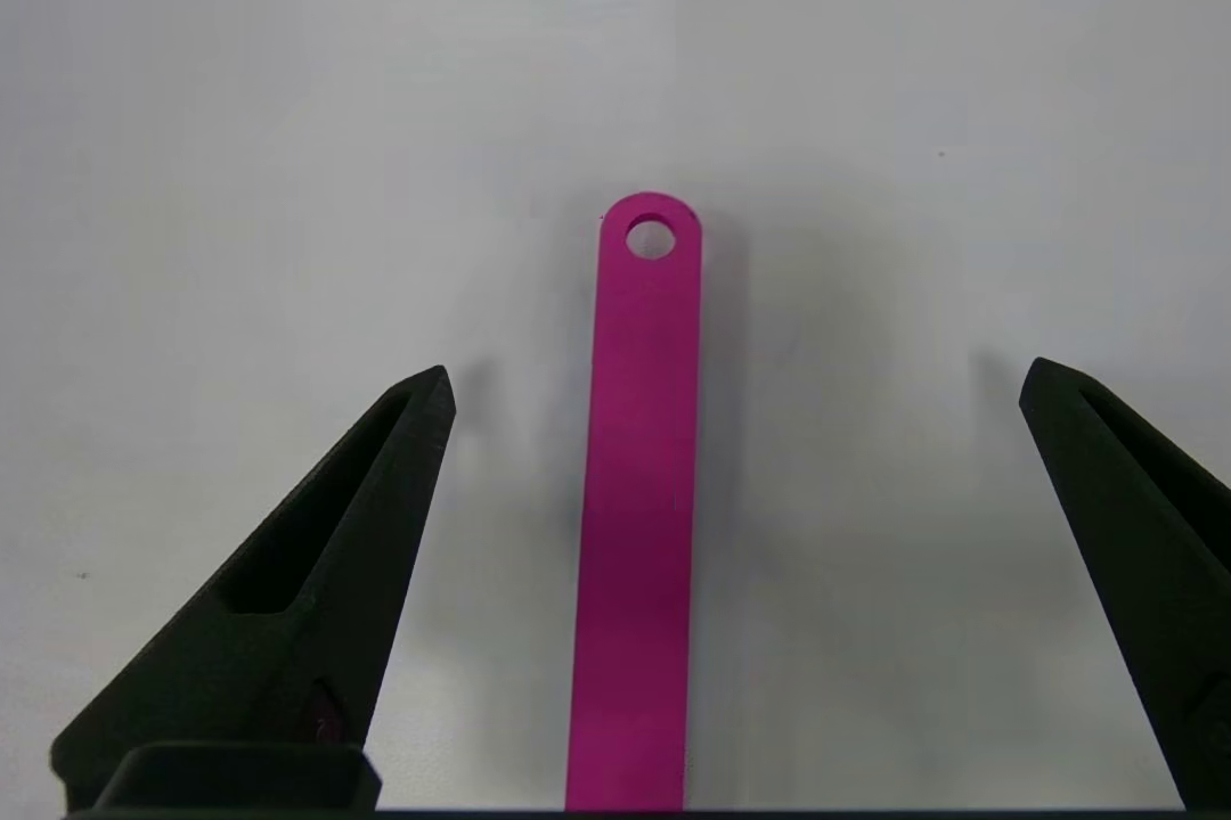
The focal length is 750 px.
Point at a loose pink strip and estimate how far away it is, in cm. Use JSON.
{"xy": [641, 502], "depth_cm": 13.4}
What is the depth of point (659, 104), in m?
0.166
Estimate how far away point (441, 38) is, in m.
0.167
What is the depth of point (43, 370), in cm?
14.7
